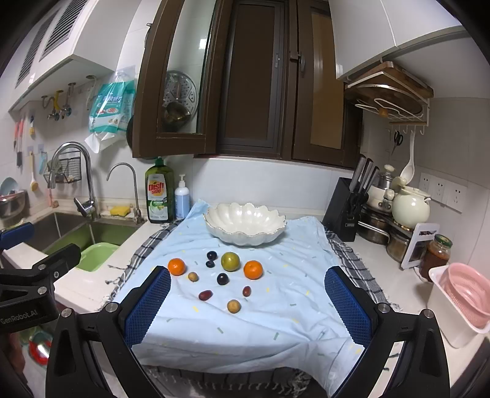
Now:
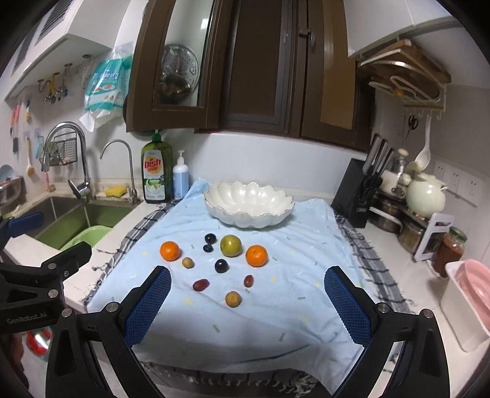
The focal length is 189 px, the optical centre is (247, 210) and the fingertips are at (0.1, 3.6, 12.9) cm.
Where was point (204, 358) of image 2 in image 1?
[209, 359]
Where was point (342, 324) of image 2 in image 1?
[336, 325]
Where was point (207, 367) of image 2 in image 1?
[211, 369]
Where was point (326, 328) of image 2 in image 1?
[314, 329]
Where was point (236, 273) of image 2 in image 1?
[236, 285]
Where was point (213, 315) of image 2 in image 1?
[217, 320]
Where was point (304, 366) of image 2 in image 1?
[298, 363]
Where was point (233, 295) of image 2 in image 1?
[233, 303]
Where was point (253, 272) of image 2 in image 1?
[250, 284]
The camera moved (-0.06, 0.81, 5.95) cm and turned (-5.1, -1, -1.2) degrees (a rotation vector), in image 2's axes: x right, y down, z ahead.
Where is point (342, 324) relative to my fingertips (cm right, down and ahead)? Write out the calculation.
In image 1: (336, 325)
Lens distortion: noticeable, but triangulation still works here
Corrected for the turn = (336, 325) rotated by (5.1, 1, 1.2) degrees = (333, 306)
Shift in y = 306 - 324 = -18 px
Pixels from centre = 306 - 210 = 96 px
Depth = (focal length * move down - pixels from centre * move ahead) / shift = (189 * 0.81 - 96 * 5.95) / (-18) = (153.09 - 571.2) / (-18) = -418.11 / (-18) = 23.2 cm
Right of the camera: about 15.1 cm
Down from the camera: about 18.2 cm
From the fingertips = (right, down, depth) - fingertips = (15.1, 18.2, 23.2) - (0.1, 3.6, 12.9) = (15.0, 14.6, 10.3) cm
If I closed now, would that point be between the fingertips? no
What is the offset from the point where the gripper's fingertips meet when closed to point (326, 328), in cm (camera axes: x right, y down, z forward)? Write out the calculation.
In image 1: (314, 329)
Lens distortion: noticeable, but triangulation still works here
Corrected for the turn = (314, 329) rotated by (5.1, 1, 1.2) degrees = (312, 309)
Shift in y = 309 - 328 = -19 px
Pixels from centre = 309 - 210 = 99 px
Depth = (focal length * move down - pixels from centre * move ahead) / shift = (189 * 0.81 - 99 * 5.95) / (-19) = (153.09 - 589.05) / (-19) = -435.96 / (-19) = 22.9 cm
Right of the camera: about 12.1 cm
Down from the camera: about 18.0 cm
From the fingertips = (right, down, depth) - fingertips = (12.1, 18.0, 22.9) - (0.1, 3.6, 12.9) = (12.0, 14.4, 10.0) cm
If I closed now, would that point be between the fingertips? no
